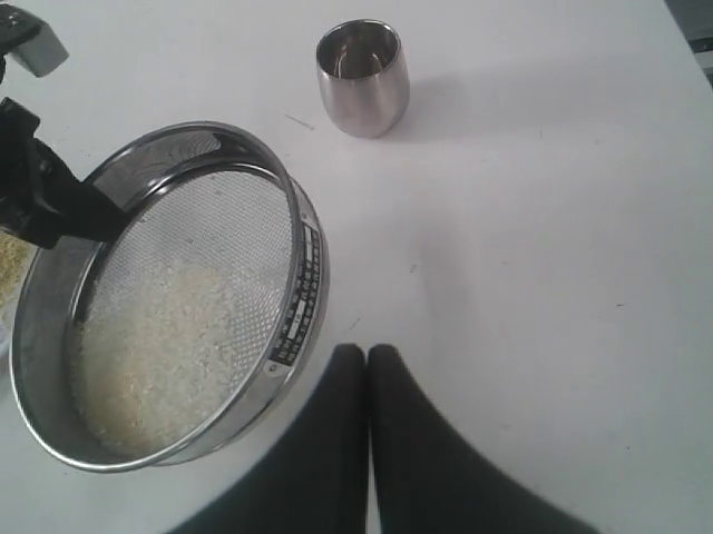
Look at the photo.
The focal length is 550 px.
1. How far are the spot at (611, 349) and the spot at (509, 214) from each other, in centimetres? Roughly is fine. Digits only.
12
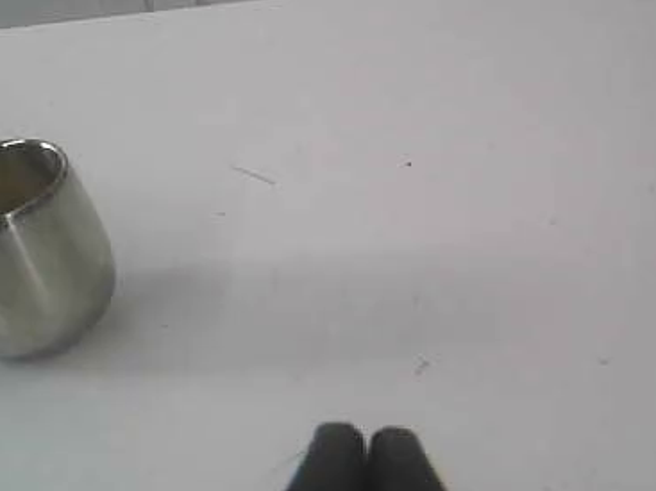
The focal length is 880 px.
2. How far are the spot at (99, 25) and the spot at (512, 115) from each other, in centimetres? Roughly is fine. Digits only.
37
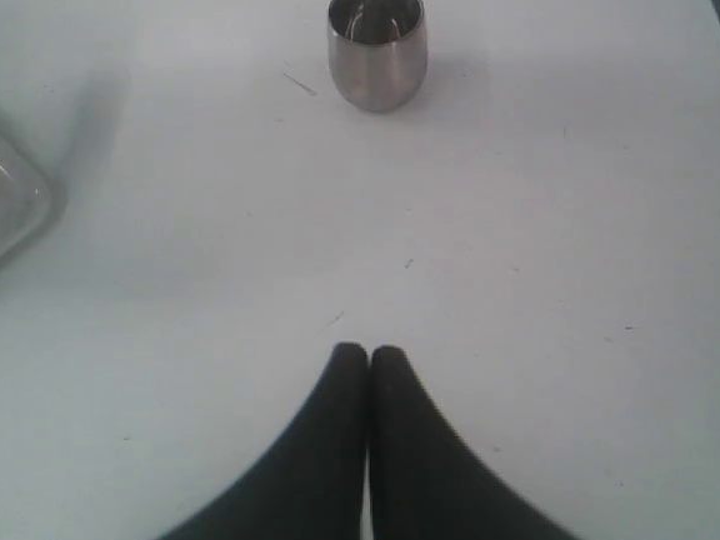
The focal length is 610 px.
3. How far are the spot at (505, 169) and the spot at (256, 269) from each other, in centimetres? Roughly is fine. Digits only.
19
